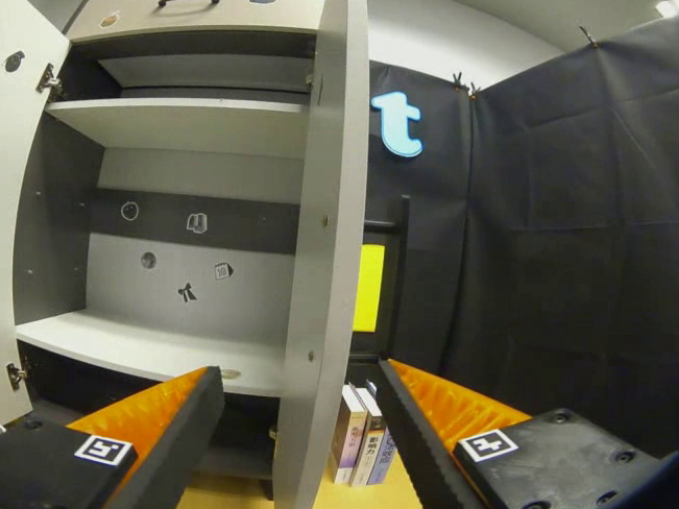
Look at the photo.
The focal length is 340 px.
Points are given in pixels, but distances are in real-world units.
Input: What's the straight distance from point column 298, row 40 over to point column 20, row 131?
Output: 48.5 cm
Input: Is the camera more than 70 cm away from point column 488, row 40? Reply YES or NO.
Output: YES
Input: From where this photo was taken, how far away is point column 20, row 131?
Output: 29.3 cm
Input: which is deeper point column 63, row 73 or point column 358, row 343
Output: Point column 358, row 343
